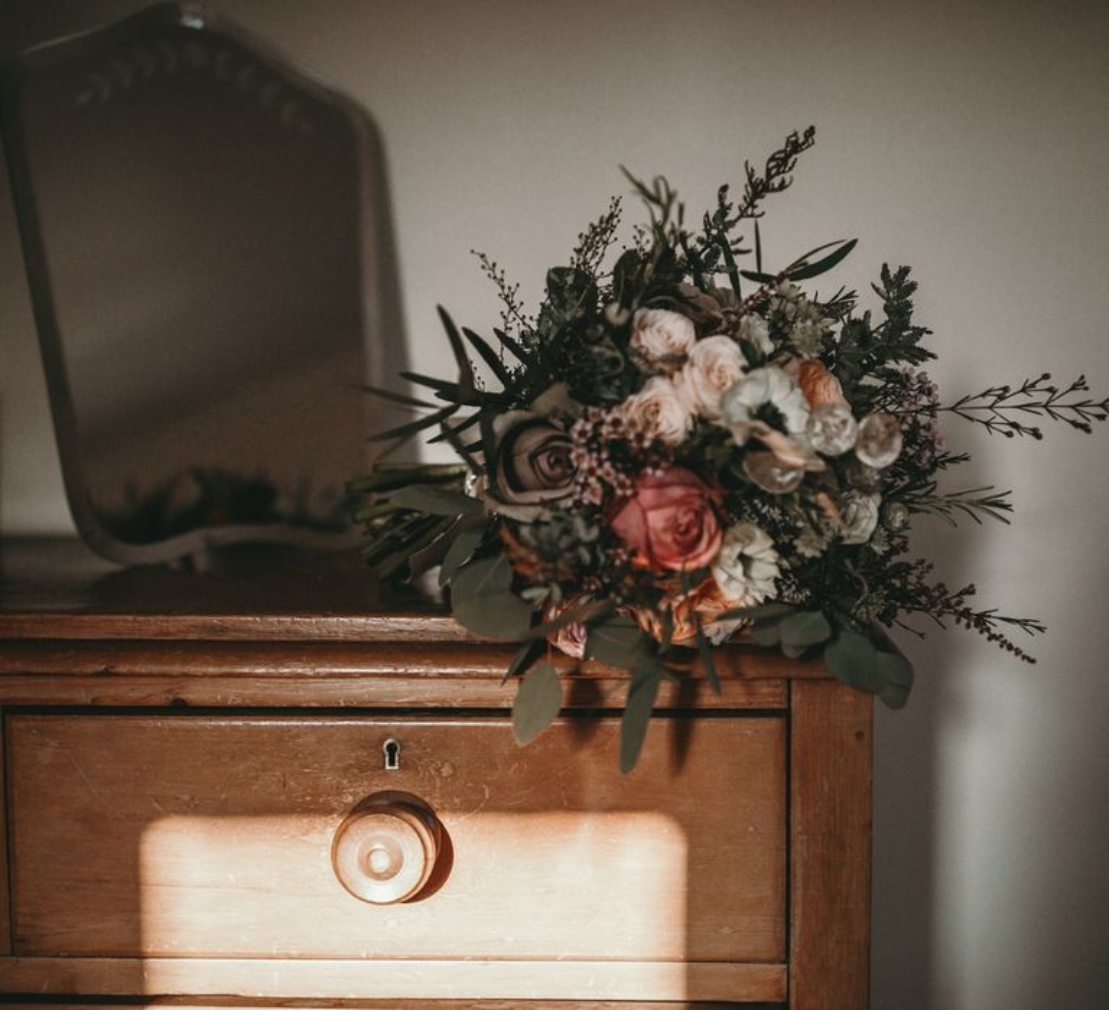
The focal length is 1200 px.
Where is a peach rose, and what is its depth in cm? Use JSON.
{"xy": [696, 615], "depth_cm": 63.2}
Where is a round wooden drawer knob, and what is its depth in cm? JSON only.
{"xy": [387, 847], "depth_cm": 65.0}
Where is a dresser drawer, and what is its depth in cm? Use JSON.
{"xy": [497, 811], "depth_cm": 67.1}
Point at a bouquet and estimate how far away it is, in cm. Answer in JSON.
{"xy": [695, 462], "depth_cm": 63.0}
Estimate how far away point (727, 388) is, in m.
0.62
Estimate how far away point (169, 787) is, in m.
0.68
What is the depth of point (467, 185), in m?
0.98
